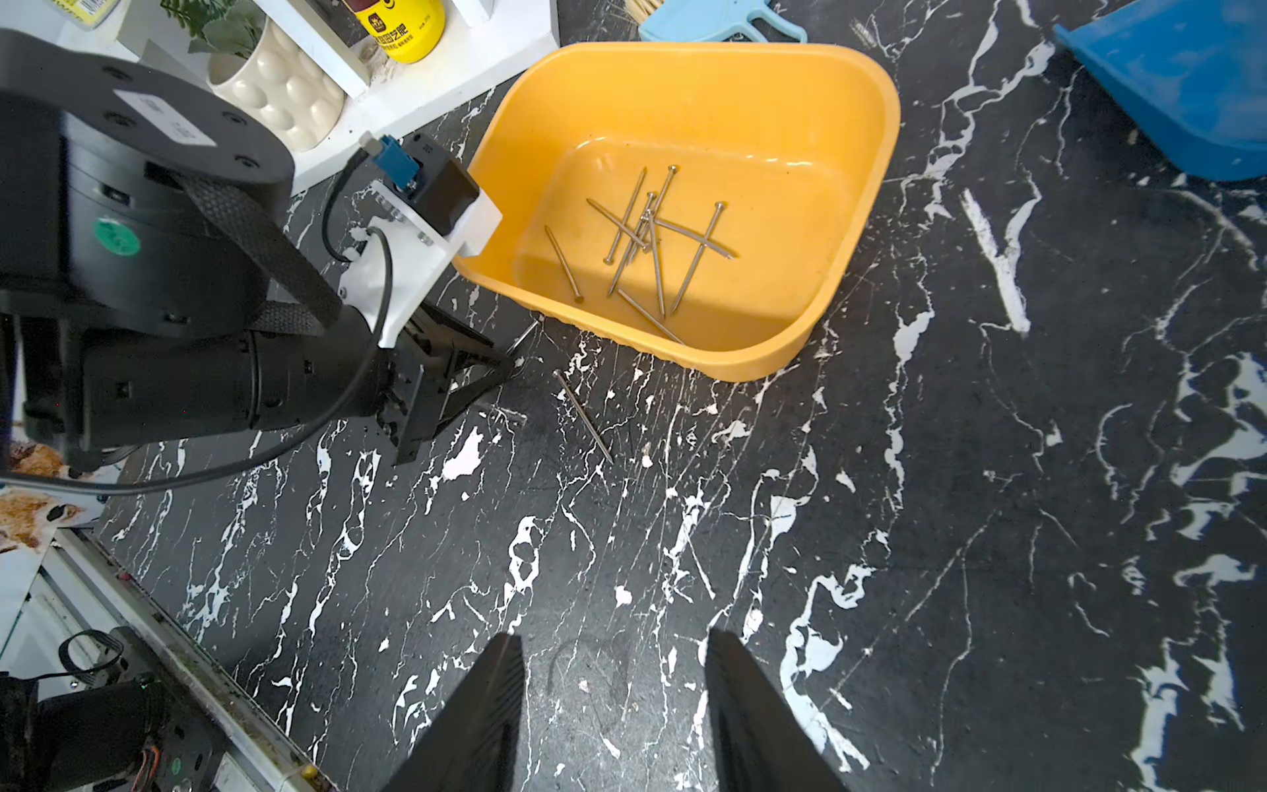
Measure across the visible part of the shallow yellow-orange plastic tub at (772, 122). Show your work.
Real span ≈ 16.9 cm
Opposite edges: (613, 340), (724, 44)
Apparent span = √((724 − 613)² + (340 − 44)²) = 316 px
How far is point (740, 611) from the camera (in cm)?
23.3
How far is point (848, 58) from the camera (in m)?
0.215
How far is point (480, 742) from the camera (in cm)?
6.8
